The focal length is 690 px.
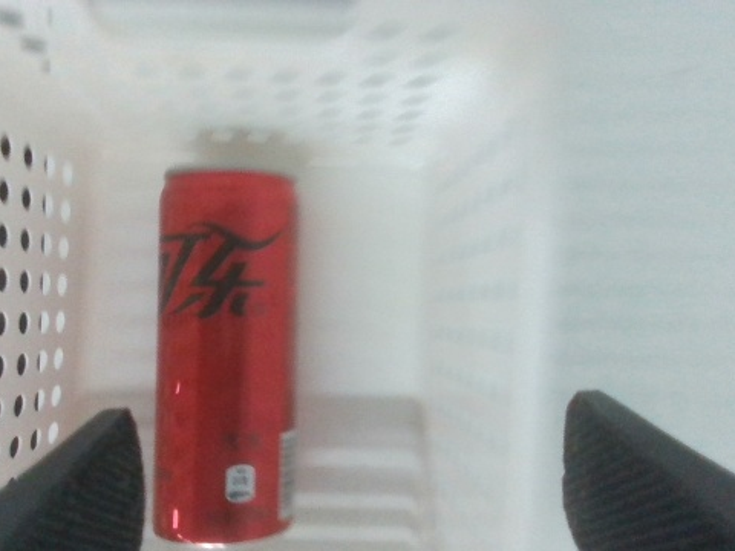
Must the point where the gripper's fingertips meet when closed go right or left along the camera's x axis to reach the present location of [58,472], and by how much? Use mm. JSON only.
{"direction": "left", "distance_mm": 40}

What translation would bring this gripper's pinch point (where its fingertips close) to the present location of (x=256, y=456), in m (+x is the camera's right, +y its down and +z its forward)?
(-0.037, 0.031, 0.117)

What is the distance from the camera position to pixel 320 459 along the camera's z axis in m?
0.28

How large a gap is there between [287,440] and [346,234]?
0.09 meters

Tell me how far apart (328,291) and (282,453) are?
7.3 centimetres

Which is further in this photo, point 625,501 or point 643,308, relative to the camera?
point 643,308

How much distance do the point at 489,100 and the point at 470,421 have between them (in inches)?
4.49

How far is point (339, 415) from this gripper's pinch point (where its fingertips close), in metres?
0.17

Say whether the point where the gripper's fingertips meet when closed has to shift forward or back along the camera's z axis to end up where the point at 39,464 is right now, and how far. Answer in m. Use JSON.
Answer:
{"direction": "back", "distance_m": 0.027}

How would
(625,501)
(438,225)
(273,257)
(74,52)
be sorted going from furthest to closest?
(438,225) → (273,257) → (74,52) → (625,501)

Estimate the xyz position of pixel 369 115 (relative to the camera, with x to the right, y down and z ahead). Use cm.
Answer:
(0.1, -5.8, 25.2)

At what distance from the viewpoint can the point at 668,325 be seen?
1.072 ft

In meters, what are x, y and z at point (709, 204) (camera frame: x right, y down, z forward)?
(0.158, -0.033, 0.331)

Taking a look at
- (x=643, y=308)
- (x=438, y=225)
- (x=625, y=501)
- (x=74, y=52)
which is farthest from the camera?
(x=643, y=308)

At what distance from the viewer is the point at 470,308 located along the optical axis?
255 millimetres

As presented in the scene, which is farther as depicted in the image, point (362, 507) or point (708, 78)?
point (708, 78)

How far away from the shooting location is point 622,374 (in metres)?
0.33

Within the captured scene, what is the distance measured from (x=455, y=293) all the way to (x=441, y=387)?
3.9cm

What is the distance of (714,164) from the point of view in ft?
1.09

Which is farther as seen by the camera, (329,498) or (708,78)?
(708,78)

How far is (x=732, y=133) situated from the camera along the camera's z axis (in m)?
0.33

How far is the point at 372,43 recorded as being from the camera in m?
0.20

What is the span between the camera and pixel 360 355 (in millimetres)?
288

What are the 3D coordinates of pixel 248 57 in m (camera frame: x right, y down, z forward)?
(-0.037, -0.068, 0.214)

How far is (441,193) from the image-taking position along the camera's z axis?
0.28 meters

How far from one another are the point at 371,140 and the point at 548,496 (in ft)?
0.58

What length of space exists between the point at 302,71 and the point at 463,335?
112 mm
